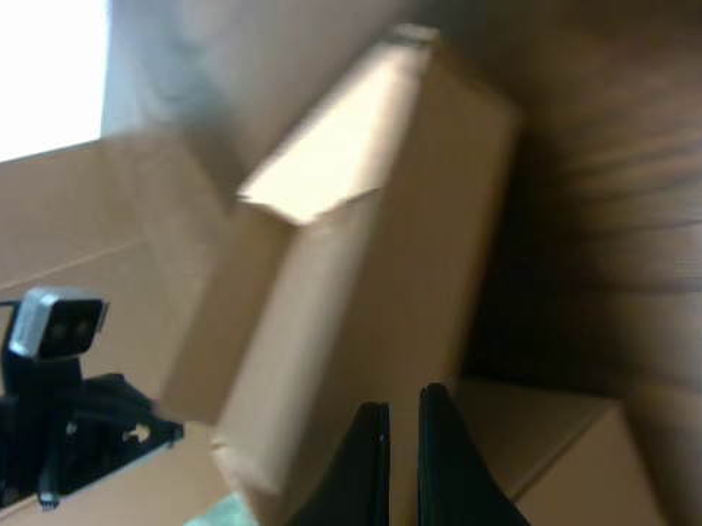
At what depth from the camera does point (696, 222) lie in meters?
0.107

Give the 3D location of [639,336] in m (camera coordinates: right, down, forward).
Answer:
(0.085, 0.022, 0.132)

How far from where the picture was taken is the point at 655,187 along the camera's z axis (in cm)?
11.2

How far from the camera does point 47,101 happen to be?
2.339 ft

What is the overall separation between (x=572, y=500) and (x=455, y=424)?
8.1 cm

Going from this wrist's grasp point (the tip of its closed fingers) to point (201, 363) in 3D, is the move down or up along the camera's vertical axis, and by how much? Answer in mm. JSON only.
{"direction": "down", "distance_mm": 22}

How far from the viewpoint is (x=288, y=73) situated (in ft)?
0.798

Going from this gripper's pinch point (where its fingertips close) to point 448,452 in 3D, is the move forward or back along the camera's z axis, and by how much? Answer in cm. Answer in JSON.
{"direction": "back", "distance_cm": 2.8}

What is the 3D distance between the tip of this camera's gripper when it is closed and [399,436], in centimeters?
1.4

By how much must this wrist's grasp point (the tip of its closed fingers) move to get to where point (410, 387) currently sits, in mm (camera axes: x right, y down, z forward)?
(6, -5, 15)

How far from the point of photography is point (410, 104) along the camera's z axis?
0.116m

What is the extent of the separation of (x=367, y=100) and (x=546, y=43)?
0.184ft

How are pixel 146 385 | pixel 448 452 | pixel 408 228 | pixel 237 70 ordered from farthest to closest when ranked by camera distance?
1. pixel 146 385
2. pixel 237 70
3. pixel 408 228
4. pixel 448 452

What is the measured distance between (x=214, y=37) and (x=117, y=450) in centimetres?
27.0

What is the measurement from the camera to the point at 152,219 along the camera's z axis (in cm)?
79.9

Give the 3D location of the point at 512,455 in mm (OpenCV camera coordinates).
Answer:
(48, 56, 135)

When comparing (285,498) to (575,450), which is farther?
(575,450)

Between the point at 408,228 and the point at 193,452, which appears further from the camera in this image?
the point at 193,452

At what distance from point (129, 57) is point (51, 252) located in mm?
581

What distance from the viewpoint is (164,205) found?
66.9 cm

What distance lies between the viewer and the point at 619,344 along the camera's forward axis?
139 mm

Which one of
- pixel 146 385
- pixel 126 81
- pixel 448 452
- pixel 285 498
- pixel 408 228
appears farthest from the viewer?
pixel 146 385

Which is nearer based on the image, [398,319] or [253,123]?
[398,319]

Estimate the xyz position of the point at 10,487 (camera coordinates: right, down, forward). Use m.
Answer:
(-0.201, 0.134, 0.298)

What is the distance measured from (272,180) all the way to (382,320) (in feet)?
0.526

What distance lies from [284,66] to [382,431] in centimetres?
21.3

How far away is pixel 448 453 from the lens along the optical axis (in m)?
0.067
